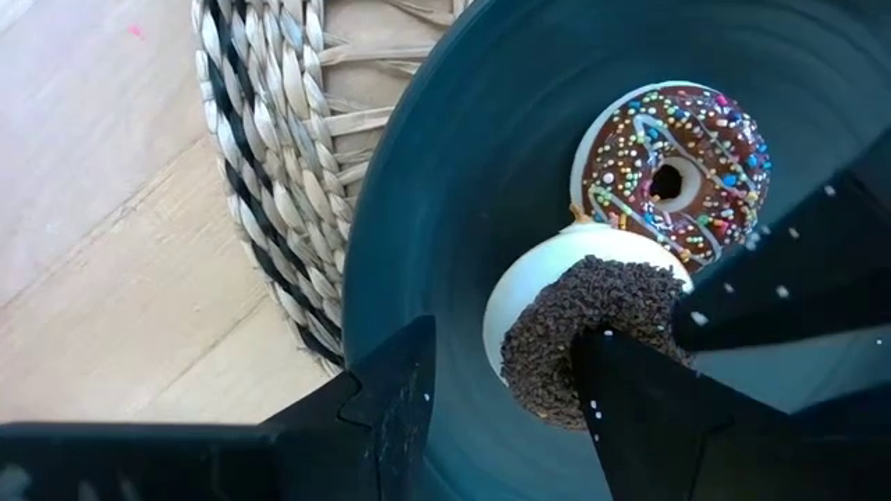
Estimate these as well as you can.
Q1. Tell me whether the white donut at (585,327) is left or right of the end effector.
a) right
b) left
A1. a

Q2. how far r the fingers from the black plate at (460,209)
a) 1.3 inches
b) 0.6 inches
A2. a

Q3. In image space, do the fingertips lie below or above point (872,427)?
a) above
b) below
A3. a

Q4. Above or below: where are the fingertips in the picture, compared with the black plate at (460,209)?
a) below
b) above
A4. a

